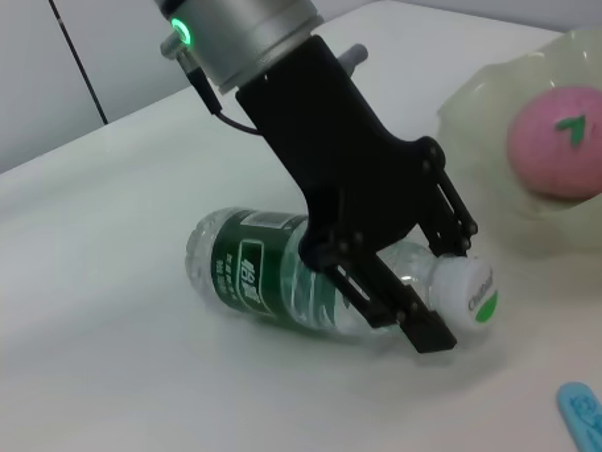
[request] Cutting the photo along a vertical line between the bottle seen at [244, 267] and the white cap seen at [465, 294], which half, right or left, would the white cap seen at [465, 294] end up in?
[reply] Right.
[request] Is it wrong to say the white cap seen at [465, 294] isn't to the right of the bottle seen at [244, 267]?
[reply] Yes.
